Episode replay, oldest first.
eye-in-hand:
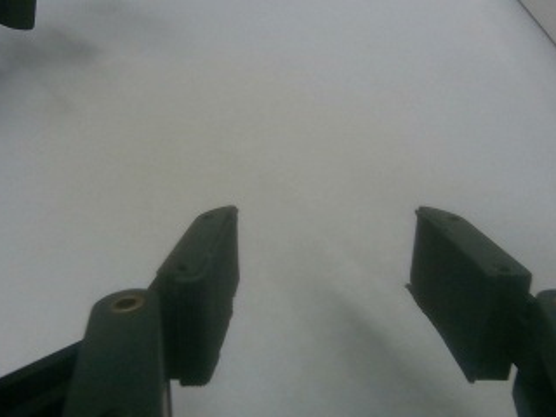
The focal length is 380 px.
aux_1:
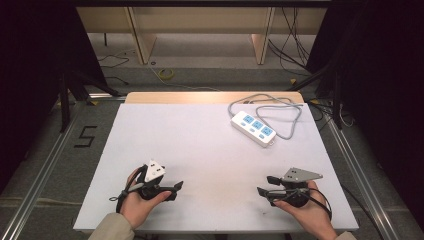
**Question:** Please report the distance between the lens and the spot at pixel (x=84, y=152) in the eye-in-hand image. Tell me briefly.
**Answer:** About 21.7 centimetres from the camera.

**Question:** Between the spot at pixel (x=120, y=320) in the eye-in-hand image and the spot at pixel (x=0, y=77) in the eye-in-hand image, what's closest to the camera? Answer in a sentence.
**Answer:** The spot at pixel (x=120, y=320) in the eye-in-hand image is nearer.

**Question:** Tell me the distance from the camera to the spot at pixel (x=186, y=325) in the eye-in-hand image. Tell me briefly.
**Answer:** Approximately 7.1 centimetres.

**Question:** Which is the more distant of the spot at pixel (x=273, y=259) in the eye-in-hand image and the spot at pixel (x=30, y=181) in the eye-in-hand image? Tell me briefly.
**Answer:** The spot at pixel (x=30, y=181) in the eye-in-hand image.

